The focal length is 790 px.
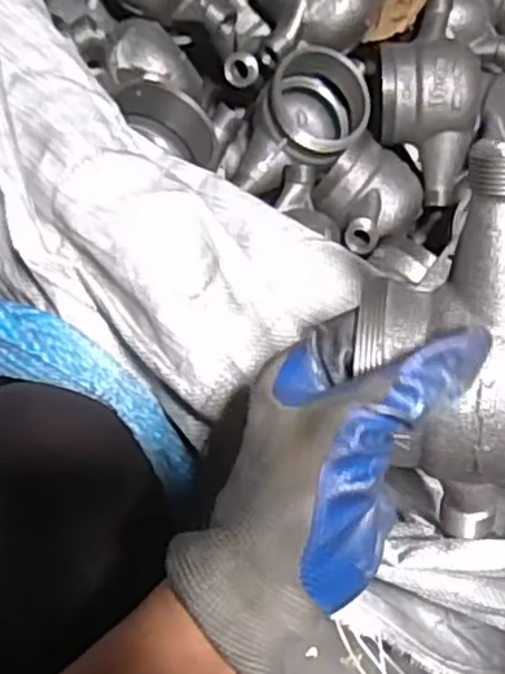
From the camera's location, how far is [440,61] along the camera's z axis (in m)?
0.636

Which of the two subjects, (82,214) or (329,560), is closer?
(329,560)

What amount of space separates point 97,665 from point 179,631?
0.120 feet

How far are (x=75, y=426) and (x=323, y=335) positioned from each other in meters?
0.185

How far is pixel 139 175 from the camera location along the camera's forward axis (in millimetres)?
475

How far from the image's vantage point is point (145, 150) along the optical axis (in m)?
0.518

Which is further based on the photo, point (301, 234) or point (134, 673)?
point (301, 234)

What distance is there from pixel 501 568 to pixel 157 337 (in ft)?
0.714

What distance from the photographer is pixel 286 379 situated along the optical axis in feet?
0.952

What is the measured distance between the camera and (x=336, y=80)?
2.160ft

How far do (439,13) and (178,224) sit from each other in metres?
0.342

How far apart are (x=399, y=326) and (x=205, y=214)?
7.65 inches

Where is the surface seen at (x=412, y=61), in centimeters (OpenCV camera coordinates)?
(12.6, -20.8, 64.2)

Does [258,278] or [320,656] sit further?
[320,656]

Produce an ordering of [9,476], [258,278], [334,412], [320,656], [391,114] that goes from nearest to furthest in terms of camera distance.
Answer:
[334,412] < [9,476] < [258,278] < [391,114] < [320,656]

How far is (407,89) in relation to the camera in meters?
0.642

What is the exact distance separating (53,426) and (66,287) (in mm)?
88

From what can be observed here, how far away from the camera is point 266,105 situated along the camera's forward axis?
65.5cm

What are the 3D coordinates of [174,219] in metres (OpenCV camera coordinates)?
(-0.040, -0.060, 0.451)

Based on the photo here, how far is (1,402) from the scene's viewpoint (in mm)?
436

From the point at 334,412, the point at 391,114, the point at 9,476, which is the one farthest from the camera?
the point at 391,114

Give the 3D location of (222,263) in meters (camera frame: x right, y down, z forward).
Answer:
(-0.015, -0.037, 0.443)

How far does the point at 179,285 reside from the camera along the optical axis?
17.38 inches
